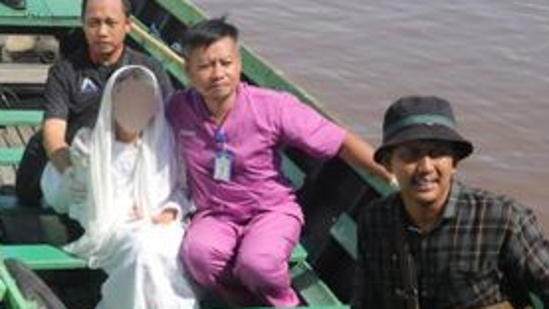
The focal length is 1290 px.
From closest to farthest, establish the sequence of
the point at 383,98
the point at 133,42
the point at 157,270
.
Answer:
1. the point at 157,270
2. the point at 133,42
3. the point at 383,98

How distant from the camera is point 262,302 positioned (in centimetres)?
475

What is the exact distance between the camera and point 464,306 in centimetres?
344

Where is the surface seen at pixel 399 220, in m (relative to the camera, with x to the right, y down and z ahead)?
(0.33, 0.17, 3.43)

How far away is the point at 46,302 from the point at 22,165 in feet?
4.00

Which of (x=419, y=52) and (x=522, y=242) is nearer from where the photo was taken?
(x=522, y=242)

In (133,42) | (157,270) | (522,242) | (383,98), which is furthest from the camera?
(383,98)

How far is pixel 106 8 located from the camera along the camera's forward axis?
4.95 metres

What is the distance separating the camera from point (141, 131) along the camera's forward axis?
476 cm

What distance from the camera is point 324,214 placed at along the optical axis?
5.29 meters

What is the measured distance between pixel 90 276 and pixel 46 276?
175 mm

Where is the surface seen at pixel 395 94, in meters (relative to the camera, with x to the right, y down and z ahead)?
(0.87, -0.44, 9.37)

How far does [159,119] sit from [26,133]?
79.0 inches

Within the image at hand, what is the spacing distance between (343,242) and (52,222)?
123 cm

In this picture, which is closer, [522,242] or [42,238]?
[522,242]

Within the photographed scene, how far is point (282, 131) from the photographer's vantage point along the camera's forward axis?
4677 millimetres

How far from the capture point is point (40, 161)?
5303 millimetres

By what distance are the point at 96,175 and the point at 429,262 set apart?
5.57 feet

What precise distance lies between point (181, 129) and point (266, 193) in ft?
1.29

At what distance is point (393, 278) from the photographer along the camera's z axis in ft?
11.3

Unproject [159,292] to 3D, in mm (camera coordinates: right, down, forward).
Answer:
(-411, 491, 4603)

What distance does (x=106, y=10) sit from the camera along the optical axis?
16.2ft

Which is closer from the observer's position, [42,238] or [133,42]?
[42,238]
